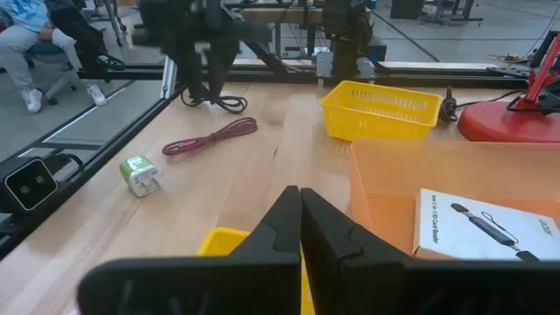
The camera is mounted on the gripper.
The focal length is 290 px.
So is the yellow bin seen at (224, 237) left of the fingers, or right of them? left
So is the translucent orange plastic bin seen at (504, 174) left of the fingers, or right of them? right
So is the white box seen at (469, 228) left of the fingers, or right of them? right
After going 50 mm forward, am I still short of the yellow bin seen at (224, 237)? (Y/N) Y
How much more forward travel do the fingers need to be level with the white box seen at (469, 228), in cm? 12.5 cm
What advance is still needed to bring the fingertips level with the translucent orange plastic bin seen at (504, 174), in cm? 18.6 cm
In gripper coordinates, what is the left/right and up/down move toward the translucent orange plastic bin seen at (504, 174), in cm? right: 23.4 cm and down: 7.0 cm
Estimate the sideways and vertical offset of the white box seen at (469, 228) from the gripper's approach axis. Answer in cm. right: 16.4 cm and down: 9.8 cm
